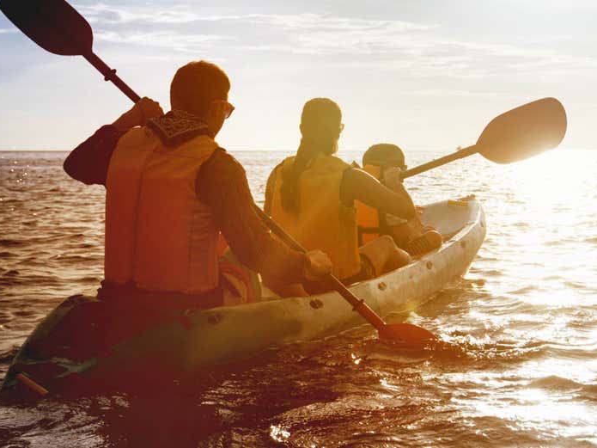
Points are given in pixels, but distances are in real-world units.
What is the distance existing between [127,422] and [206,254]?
1010 millimetres

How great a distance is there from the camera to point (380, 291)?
587 centimetres

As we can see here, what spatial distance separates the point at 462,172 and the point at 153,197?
44.3 meters

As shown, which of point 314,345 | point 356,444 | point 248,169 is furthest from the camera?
point 248,169

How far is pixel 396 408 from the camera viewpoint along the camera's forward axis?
397 cm

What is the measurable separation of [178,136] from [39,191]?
2340cm

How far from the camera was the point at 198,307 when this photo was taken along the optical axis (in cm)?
395

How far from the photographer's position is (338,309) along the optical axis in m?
5.37

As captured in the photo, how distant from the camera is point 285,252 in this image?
12.4 feet

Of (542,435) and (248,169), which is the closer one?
(542,435)

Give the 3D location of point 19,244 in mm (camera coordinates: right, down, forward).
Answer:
(-4371, 323, 10494)

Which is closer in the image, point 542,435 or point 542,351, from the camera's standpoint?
point 542,435

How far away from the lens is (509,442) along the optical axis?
11.3 ft

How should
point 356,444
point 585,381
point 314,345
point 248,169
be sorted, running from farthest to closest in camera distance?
point 248,169, point 314,345, point 585,381, point 356,444

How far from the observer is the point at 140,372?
394 cm

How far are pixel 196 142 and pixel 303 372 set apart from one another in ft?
6.20

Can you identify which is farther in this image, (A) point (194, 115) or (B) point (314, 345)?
(B) point (314, 345)

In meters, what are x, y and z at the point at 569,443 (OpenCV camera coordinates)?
(1.39, 1.12, 3.42)

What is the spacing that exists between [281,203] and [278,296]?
77 cm

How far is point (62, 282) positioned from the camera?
299 inches

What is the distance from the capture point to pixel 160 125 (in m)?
3.69

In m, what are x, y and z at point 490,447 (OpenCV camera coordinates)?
(0.98, 1.14, 3.41)

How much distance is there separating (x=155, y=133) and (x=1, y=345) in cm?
250
